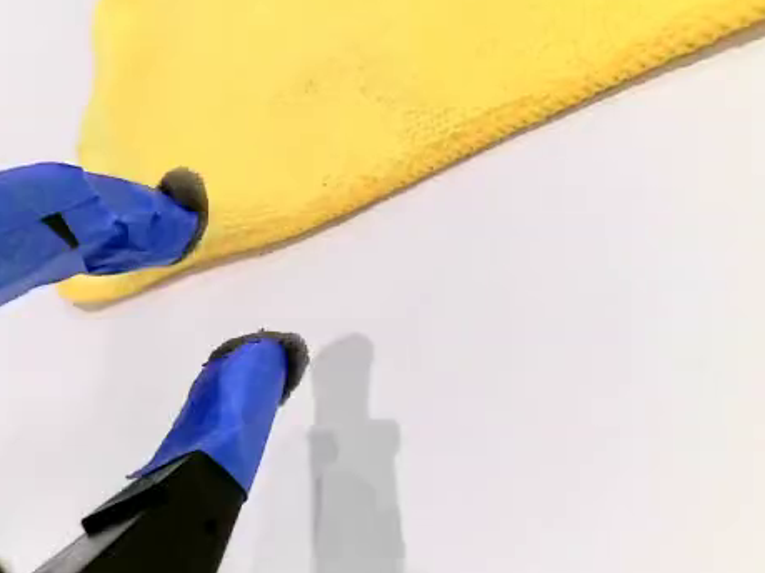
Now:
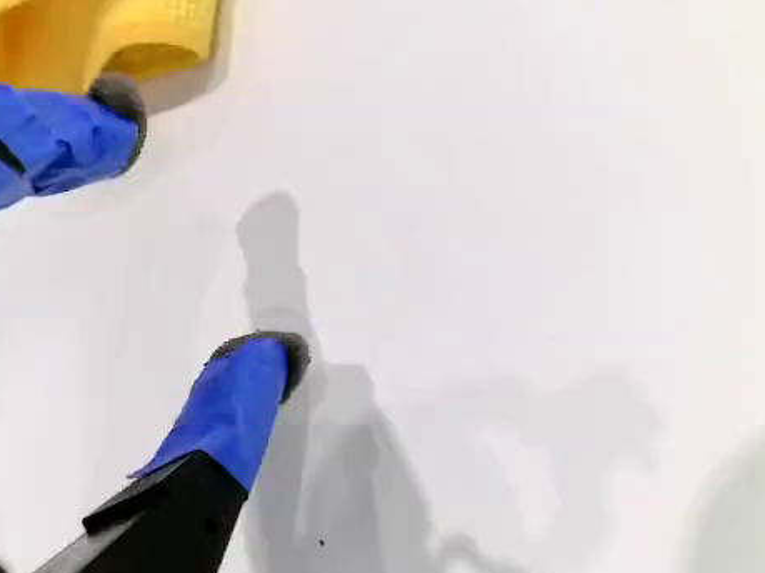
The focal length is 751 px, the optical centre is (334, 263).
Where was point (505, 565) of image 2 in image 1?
out of view
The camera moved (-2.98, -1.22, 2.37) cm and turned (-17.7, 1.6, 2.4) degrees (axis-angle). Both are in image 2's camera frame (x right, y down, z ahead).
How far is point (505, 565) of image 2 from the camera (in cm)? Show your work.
Match in image 1: out of view, so can't triangulate
Depth by eye ≈ 14.0 cm
